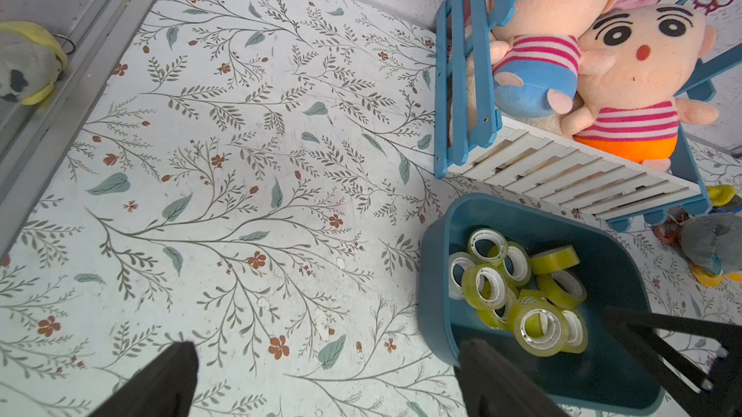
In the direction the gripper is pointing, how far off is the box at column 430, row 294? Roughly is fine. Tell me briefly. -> 6 in more.
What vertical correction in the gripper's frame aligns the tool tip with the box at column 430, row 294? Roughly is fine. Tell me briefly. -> You'd move 5 in down.
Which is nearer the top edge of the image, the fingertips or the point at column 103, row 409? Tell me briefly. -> The fingertips are closer to the top edge than the point at column 103, row 409.
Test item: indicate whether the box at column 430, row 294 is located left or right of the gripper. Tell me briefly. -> Right, no doubt.
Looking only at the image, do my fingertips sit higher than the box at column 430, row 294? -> No.
